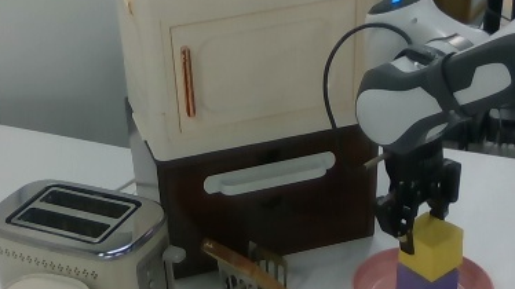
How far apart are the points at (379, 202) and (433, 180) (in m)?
0.080
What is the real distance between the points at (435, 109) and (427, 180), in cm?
28.3
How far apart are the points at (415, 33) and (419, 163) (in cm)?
18.0
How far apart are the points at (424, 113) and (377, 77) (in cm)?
7.1
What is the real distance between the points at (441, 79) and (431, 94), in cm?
2.1
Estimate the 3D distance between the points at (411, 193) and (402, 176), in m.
0.036
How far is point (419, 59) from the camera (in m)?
0.919
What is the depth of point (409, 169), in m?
1.085
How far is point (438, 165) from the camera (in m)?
1.091
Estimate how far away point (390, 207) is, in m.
1.106
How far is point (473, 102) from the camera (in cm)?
82.1
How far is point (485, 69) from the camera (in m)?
0.792
